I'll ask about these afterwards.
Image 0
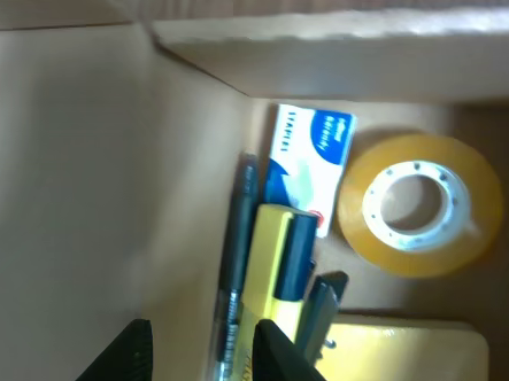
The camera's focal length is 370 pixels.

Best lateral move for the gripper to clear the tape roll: left.
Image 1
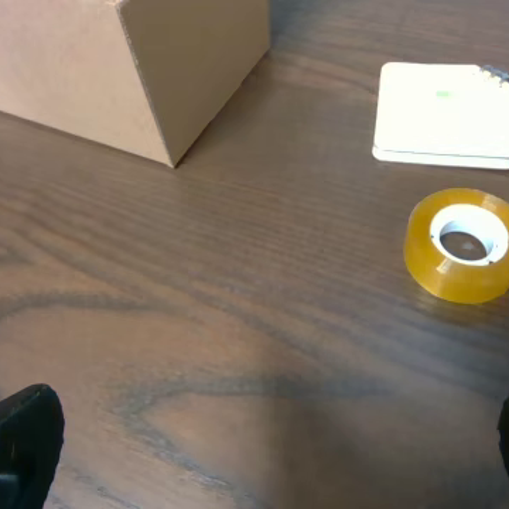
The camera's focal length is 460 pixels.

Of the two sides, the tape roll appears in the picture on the right.
